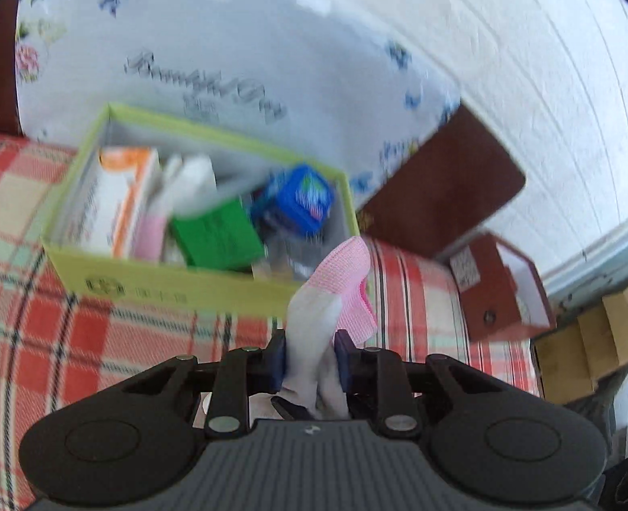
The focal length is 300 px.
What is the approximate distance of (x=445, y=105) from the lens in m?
0.27

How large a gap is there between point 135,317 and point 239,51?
10.06 inches

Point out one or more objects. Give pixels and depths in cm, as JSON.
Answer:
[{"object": "plaid tablecloth", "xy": [94, 338], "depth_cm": 20.1}, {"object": "blue pack", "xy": [305, 202], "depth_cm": 28.2}, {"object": "green box", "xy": [166, 288], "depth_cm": 21.3}, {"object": "floral white cloth", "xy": [235, 70], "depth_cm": 23.2}, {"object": "label", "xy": [465, 268], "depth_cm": 51.3}, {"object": "green packet", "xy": [216, 237], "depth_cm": 23.4}]

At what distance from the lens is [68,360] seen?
7.01 inches

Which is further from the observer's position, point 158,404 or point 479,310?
point 479,310

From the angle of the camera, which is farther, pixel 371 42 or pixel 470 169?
pixel 470 169

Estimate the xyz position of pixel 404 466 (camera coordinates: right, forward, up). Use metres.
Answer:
(0.017, 0.045, -0.040)

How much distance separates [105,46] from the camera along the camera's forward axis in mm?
175

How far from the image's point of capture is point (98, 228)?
18.7cm

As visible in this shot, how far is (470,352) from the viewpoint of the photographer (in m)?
0.46

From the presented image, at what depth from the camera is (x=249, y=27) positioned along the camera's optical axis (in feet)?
0.65

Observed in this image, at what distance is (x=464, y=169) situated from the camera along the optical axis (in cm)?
35.1

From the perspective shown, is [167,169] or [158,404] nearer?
[158,404]

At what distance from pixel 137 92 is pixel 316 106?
18.4cm

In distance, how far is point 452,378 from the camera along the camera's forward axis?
7.4 centimetres

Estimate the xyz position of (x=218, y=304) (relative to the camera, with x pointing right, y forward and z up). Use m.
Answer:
(-0.084, 0.253, -0.043)

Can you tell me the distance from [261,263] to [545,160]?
44.9 centimetres

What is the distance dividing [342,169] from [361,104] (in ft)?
0.30
